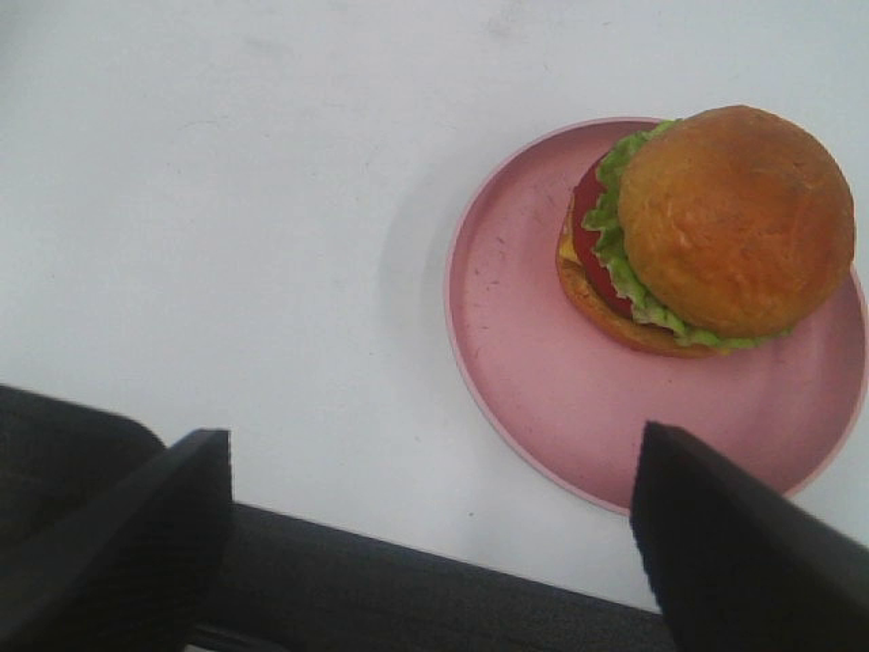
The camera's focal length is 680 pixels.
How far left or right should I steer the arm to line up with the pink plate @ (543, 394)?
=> Right by 0.059 m
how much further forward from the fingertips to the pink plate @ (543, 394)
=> Approximately 0.196 m
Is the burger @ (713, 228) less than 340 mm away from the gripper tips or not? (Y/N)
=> Y
